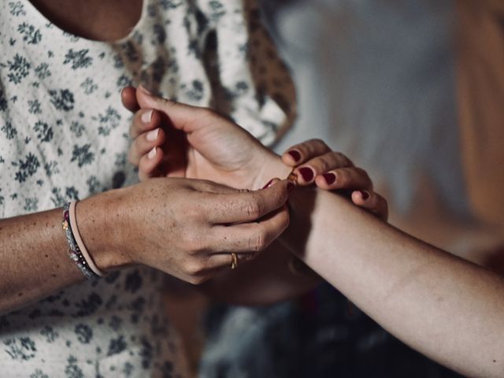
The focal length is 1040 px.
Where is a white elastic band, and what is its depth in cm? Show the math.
Pixel: (80, 242)
Edge pixels: (70, 202), (100, 276)
Span in the image = sqrt((100 - 70)^2 + (276 - 202)^2) = 80 px
Actual span ≈ 5.7 cm
Distance = focal length * actual span / span in the image = 1040 * 5.7 / 80 = 74.1 cm
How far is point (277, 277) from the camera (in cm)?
95.5
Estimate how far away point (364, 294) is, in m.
0.823
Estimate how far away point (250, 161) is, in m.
0.847
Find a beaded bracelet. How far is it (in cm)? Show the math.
Pixel: (75, 245)
Edge pixels: (64, 205), (90, 279)
Span in the image = sqrt((90 - 64)^2 + (279 - 205)^2) = 78 px
Actual span ≈ 5.6 cm
Distance = focal length * actual span / span in the image = 1040 * 5.6 / 78 = 74.7 cm
